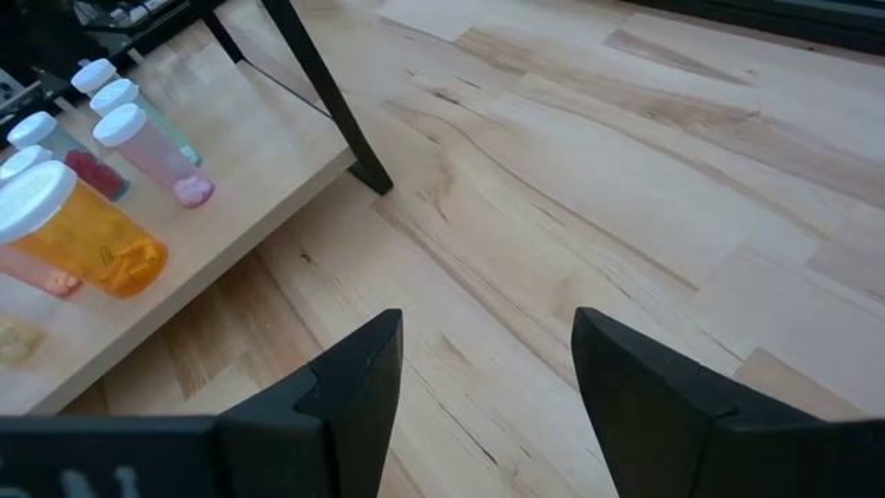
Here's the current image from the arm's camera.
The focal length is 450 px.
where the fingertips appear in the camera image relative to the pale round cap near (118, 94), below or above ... Below.
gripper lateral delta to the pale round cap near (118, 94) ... 19.9 cm left.
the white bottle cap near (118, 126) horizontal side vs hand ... Left.
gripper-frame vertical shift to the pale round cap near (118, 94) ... 4.9 cm up.
